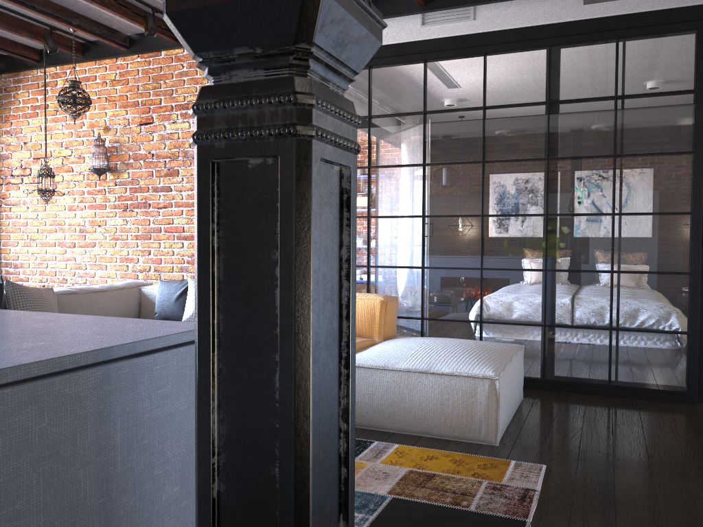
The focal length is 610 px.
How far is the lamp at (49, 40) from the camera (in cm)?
490.8
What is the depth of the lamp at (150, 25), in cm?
451.2
